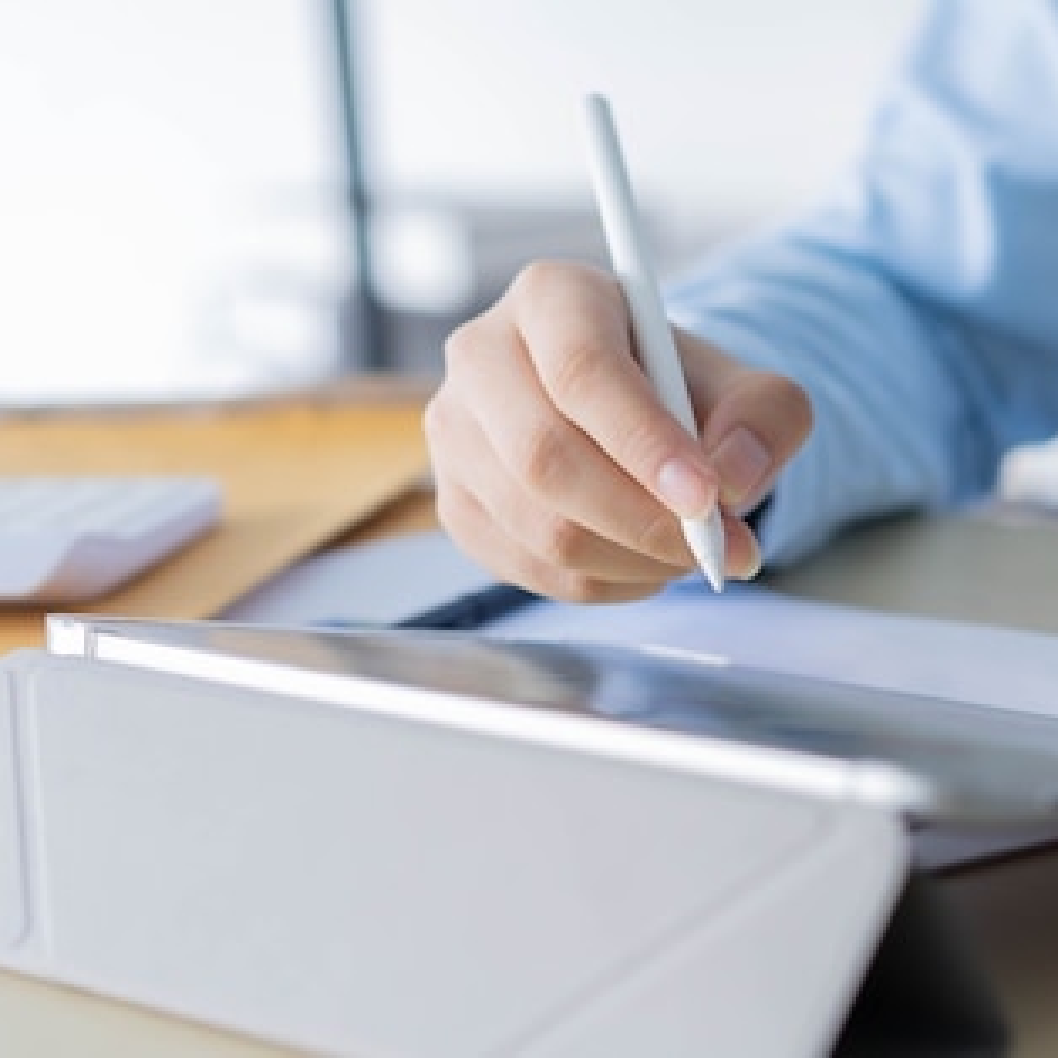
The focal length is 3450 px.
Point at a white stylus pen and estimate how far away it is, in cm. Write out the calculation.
Pixel: (648, 311)
Edges: (587, 96), (719, 591)
Span in the image = sqrt((719 - 587)^2 + (591 - 96)^2) = 512 px
Physical span ≈ 13.3 cm
Distance from the camera = focal length * physical span / span in the image = 3450 * 13.3 / 512 = 89.6 cm
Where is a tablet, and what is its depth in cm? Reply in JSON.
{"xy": [685, 719], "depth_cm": 71.8}
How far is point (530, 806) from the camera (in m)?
0.681
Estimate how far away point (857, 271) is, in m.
1.178
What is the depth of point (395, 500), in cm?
110.9
